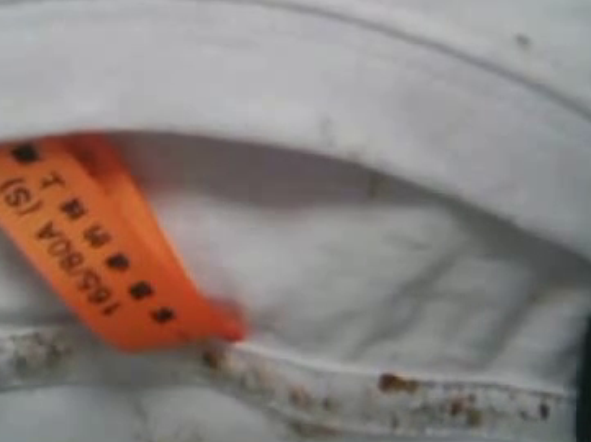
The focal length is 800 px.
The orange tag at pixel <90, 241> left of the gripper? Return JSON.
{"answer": true}
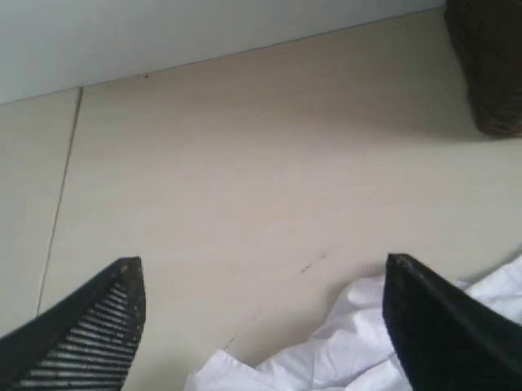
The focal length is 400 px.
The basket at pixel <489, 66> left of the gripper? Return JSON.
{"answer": false}
